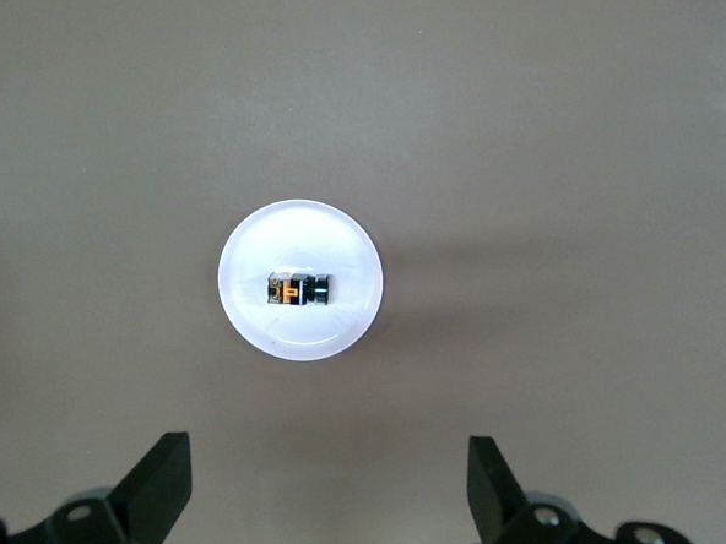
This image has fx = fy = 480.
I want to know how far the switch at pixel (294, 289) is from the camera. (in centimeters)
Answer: 52.0 cm
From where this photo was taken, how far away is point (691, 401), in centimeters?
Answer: 57.0 cm
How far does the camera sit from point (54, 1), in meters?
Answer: 0.499 m
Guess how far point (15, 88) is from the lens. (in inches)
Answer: 20.2 in
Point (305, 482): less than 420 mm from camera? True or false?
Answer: false
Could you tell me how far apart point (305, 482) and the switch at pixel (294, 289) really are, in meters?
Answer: 0.258 m
